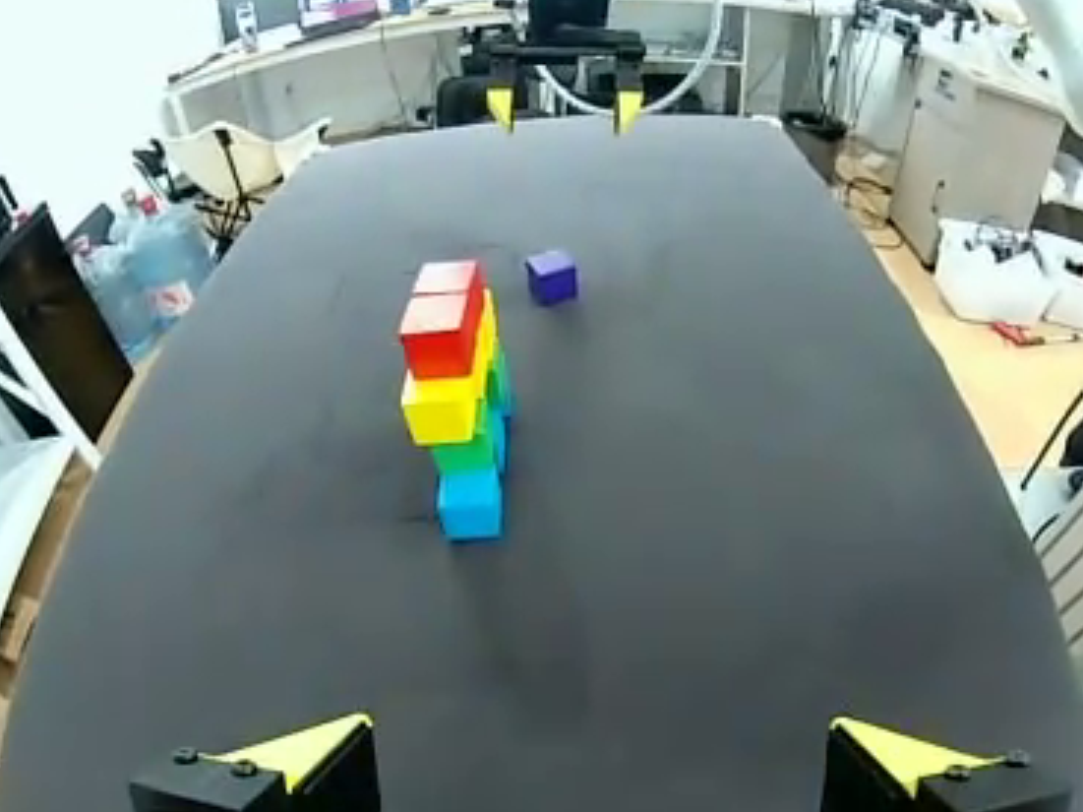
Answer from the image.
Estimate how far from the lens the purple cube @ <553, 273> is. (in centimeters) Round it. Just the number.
46

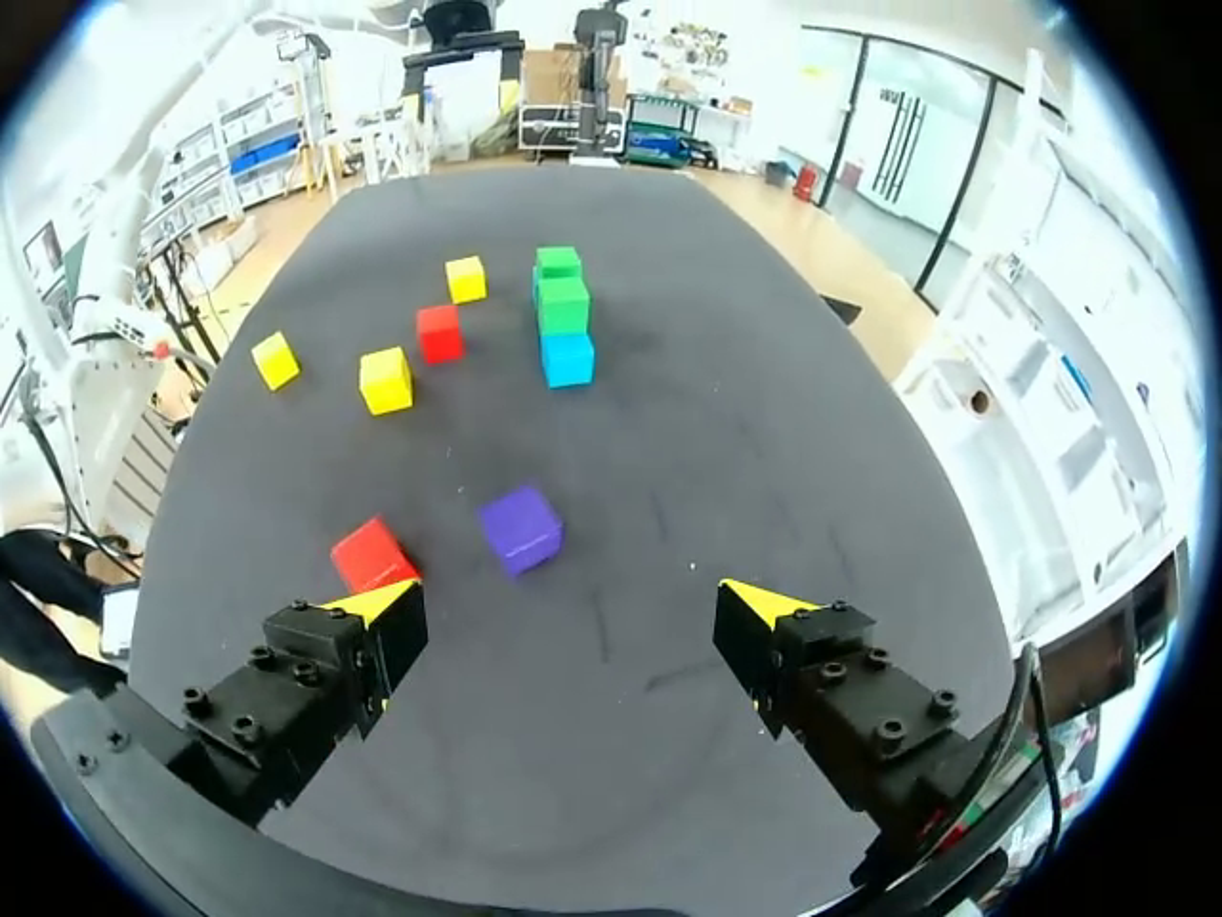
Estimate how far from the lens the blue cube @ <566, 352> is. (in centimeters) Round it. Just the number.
26

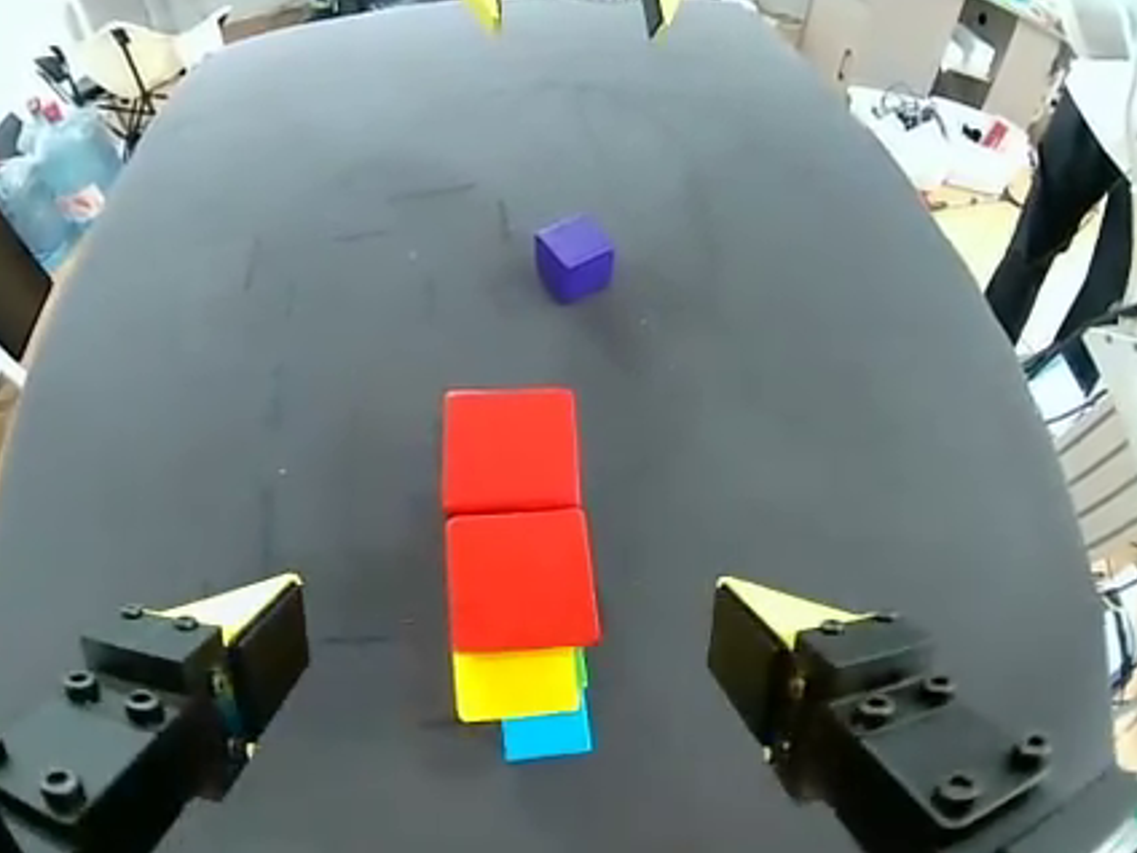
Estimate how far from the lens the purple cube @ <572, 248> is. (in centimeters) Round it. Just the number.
29

